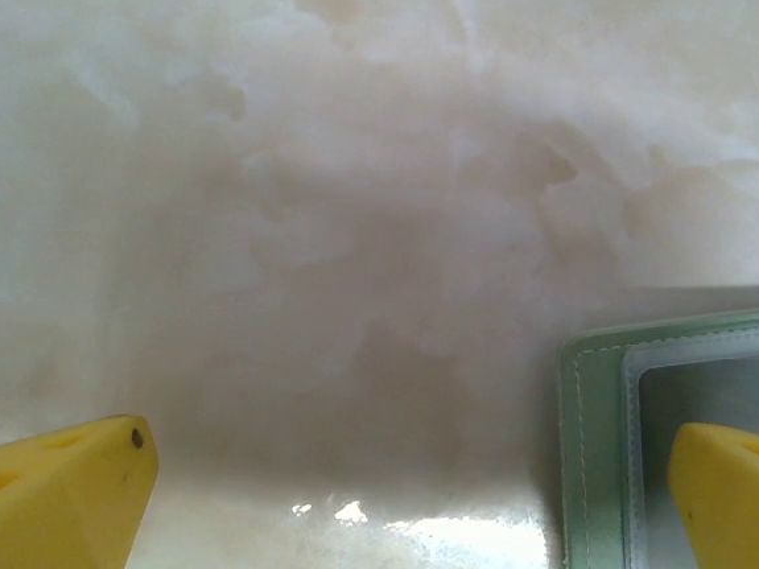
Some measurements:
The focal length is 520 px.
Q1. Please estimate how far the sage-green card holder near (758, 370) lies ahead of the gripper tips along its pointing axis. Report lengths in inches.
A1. Looks like 0.7 inches.

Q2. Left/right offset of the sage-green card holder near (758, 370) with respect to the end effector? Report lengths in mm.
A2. About 72 millimeters right, I think.

